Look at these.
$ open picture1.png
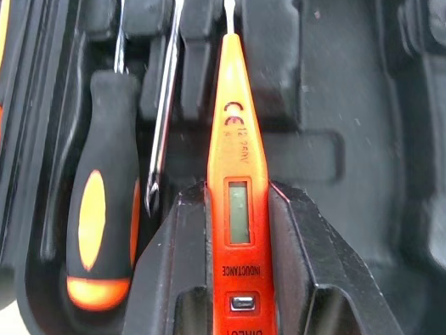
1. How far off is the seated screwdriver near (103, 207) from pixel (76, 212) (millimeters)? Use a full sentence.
The segment joining pixel (76, 212) and the seated screwdriver near (103, 207) has a length of 10 mm.
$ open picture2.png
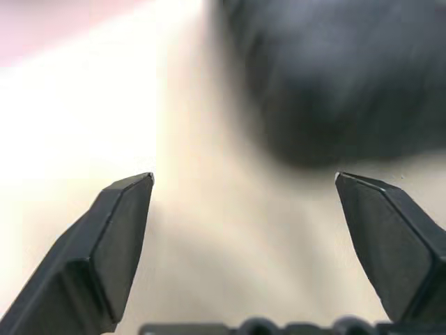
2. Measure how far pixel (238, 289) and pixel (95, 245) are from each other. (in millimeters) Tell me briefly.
Straight-line distance, pixel (238, 289) to pixel (95, 245): 67 mm.
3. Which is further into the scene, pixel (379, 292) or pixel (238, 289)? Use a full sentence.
Checking pixel (379, 292) against pixel (238, 289), the farther from the camera turns out to be pixel (238, 289).
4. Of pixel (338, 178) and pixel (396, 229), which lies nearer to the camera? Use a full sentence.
Of pixel (338, 178) and pixel (396, 229), nearest the camera position is pixel (396, 229).
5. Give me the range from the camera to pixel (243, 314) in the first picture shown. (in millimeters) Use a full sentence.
Seen from the camera, pixel (243, 314) in the first picture shown lies at a depth of 82 mm.
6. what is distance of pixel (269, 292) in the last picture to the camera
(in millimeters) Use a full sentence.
Pixel (269, 292) in the last picture sits 108 mm from the camera.
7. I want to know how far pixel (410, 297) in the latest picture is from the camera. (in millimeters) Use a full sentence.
The picture puts pixel (410, 297) in the latest picture at a depth of 64 mm.
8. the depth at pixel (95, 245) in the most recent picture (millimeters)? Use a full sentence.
The distance from the camera to pixel (95, 245) in the most recent picture is 60 mm.
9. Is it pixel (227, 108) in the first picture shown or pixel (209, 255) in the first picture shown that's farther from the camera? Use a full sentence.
Of pixel (227, 108) in the first picture shown and pixel (209, 255) in the first picture shown, the one farther from the camera is pixel (227, 108) in the first picture shown.
